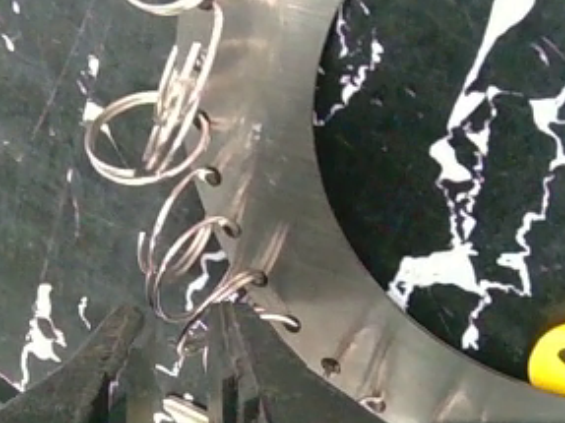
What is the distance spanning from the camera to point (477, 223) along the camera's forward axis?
0.439ft

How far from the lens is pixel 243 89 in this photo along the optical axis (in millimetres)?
137

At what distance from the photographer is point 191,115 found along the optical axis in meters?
0.143

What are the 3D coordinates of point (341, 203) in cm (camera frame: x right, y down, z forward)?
(1.0, -0.1, 14.2)

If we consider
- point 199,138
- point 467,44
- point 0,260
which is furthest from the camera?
point 0,260

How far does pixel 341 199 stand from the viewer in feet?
0.466

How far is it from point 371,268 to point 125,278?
0.195 ft

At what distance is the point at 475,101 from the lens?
125mm

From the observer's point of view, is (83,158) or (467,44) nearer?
(467,44)

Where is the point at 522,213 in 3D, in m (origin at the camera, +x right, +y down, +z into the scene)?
(0.038, 0.000, 0.130)

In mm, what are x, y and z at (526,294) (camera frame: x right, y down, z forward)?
(41, 14, 136)

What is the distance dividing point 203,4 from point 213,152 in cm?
2.7

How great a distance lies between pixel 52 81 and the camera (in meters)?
0.157

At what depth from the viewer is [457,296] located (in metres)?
0.141

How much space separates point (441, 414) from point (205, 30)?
0.276 ft

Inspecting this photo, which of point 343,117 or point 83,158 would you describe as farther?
point 83,158

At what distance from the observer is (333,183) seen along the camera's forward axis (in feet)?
0.463

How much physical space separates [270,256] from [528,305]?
47mm

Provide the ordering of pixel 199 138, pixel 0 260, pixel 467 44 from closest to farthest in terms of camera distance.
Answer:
pixel 467 44 → pixel 199 138 → pixel 0 260

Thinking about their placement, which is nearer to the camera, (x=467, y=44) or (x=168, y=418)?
(x=467, y=44)

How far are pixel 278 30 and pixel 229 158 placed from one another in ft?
0.088

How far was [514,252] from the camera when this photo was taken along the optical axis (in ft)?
0.438

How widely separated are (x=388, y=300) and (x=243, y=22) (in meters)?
0.057
